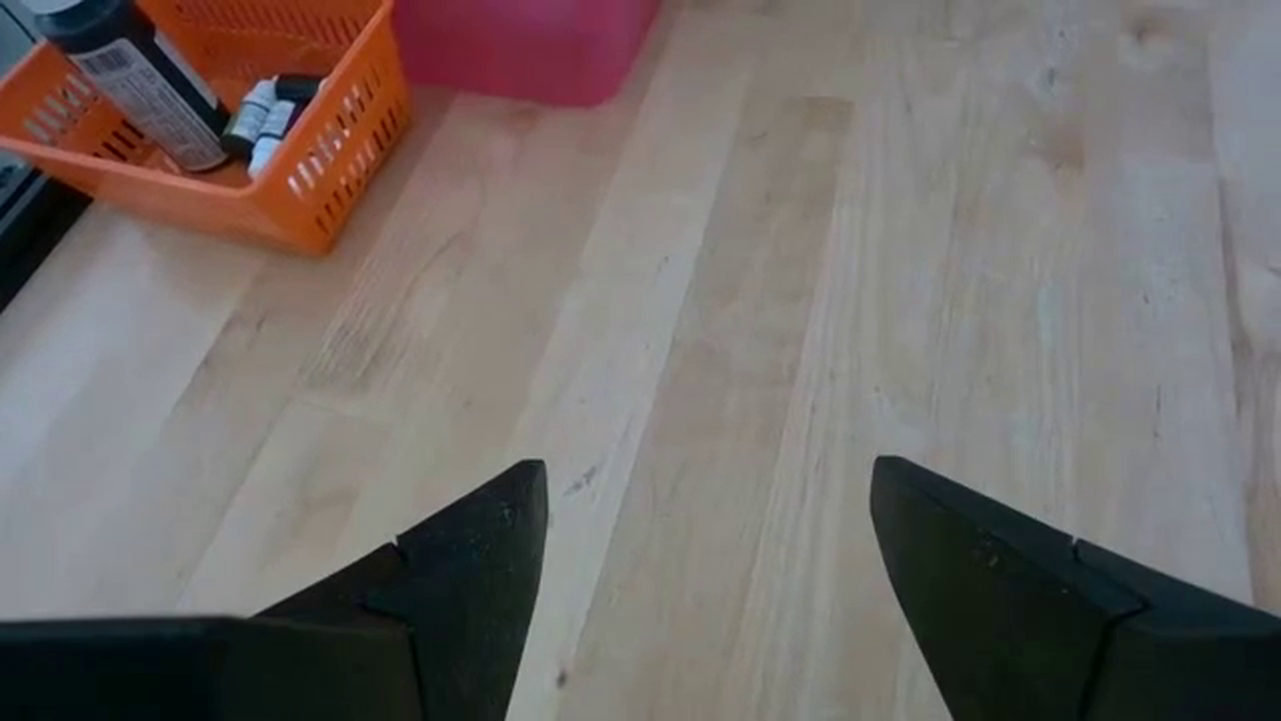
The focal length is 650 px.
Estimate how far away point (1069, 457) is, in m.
0.21
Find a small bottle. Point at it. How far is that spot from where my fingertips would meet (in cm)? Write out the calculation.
Where the fingertips would meet: pixel (705, 480), depth ~ 11.0 cm
Small bottle: pixel (109, 39), depth ~ 25.1 cm
Ahead = object depth - fingertip depth = 25.1 - 11.0 = 14.1 cm
Right of the fingertips ~ -22.0 cm
Down from the fingertips ~ -14.7 cm
Distance = sqrt(ahead**2 + right**2 + down**2) = sqrt(14.1**2 + (-22.0)**2 + (-14.7)**2) = 30.0 cm
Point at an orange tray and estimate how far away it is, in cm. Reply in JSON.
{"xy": [247, 41], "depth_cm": 31.3}
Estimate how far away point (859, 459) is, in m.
0.22
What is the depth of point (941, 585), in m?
0.09
